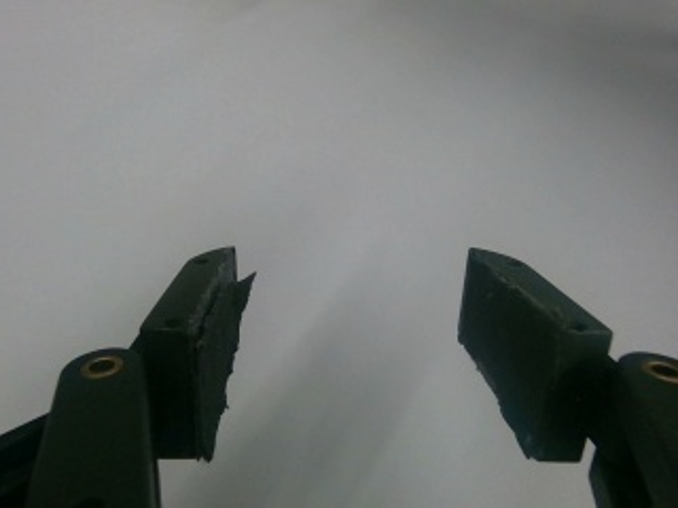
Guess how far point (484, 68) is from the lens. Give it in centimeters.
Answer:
Approx. 28.2 cm
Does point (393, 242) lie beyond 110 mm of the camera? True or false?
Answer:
True
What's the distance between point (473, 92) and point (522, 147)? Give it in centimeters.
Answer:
Approx. 4.6 cm
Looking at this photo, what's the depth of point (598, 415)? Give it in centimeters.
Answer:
Approx. 7.3 cm
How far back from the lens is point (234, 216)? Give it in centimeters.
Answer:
Approx. 20.0 cm
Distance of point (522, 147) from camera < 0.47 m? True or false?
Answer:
True
